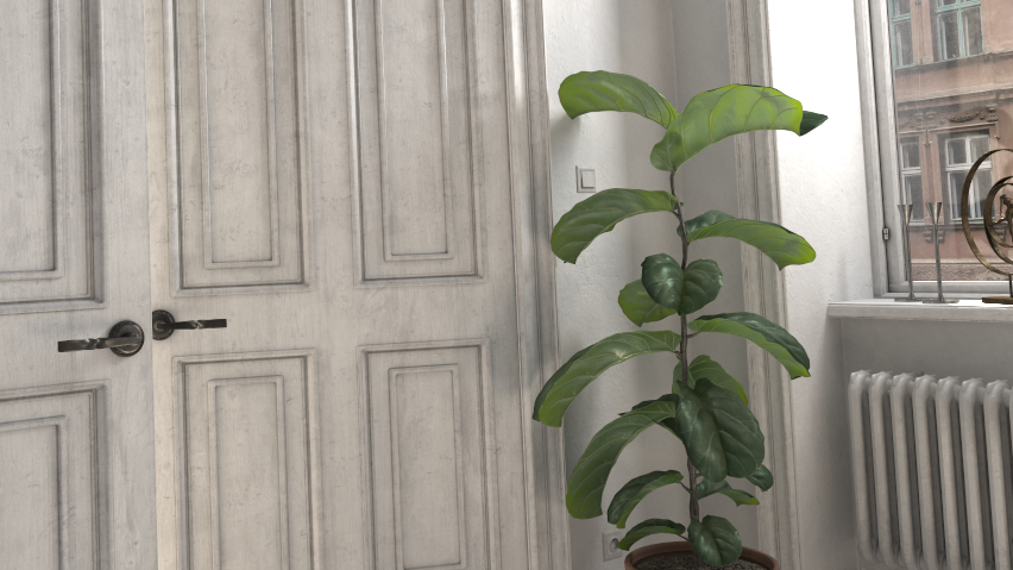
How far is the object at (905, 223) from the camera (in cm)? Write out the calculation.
Opposite edges: (904, 203), (915, 300)
True size: about 29.5 cm
Size in pixels = sqrt((915 - 904)^2 + (300 - 203)^2) = 98 px
Focal length: about 1050 px
Depth = focal length * true size / size in pixels = 1050 * 29.5 / 98 = 316.1 cm
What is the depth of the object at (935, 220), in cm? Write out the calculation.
Opposite edges: (942, 202), (939, 303)
True size: about 29.1 cm
Size in pixels = sqrt((942 - 939)^2 + (303 - 202)^2) = 101 px
Depth = focal length * true size / size in pixels = 1050 * 29.1 / 101 = 302.5 cm
